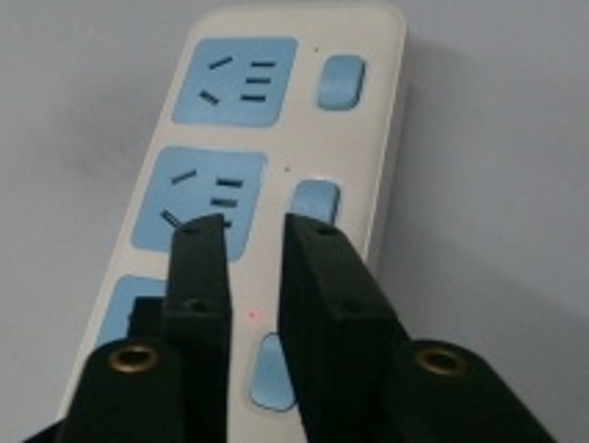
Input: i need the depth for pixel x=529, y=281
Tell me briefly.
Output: Roughly 17cm.
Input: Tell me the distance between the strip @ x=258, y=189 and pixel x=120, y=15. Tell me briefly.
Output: Somewhere around 13cm.
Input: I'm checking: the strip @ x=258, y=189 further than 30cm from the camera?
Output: no
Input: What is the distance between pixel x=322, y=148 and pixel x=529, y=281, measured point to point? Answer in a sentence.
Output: It's about 7cm.
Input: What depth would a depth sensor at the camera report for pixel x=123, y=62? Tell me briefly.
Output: 24cm.
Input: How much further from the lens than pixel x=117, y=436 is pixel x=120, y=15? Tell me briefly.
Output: Around 19cm, I think.
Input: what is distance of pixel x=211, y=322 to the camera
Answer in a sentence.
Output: I'd estimate 7cm.
